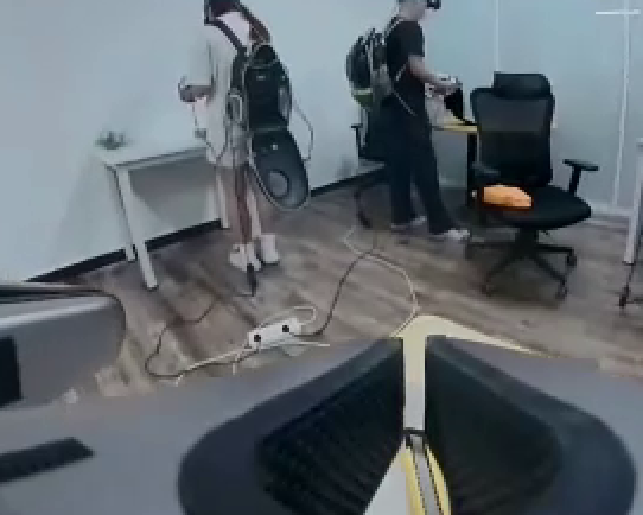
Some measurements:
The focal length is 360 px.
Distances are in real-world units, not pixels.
- What distance is there between the spot at pixel [335, 312] and the spot at pixel [523, 224]?
- It's about 3.0 ft.
- For the spot at pixel [478, 51] and the spot at pixel [335, 312], how much farther from the camera is the first?
- The spot at pixel [478, 51] is farther by 2.4 ft.
- How far from the camera would you say the spot at pixel [115, 157] is?
- 6.0 ft.
- Looking at this photo, what's the depth of the spot at pixel [525, 297]?
- Approximately 5.0 ft.
- Camera-to-spot at pixel [169, 264] range?
- 7.5 ft.
